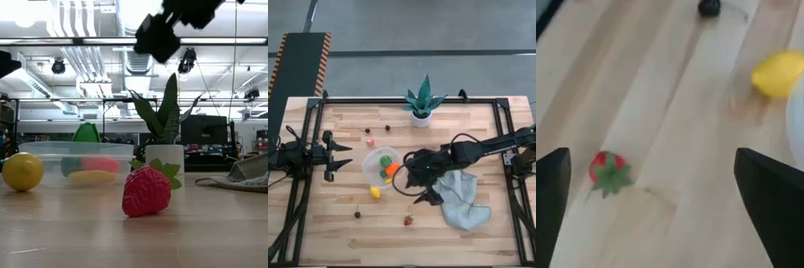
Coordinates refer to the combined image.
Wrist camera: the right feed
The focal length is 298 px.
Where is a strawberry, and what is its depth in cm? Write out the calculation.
Location: (608, 169)
Endpoints: (608, 152), (611, 194)
Apparent size = √((611 − 608)² + (194 − 152)²) = 42 px
Real size ≈ 3.8 cm
Depth = focal length × real size / apparent size = 298 × 3.8 / 42 = 27.0 cm
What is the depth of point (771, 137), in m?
0.261
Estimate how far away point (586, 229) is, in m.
0.261
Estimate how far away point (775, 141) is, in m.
0.259
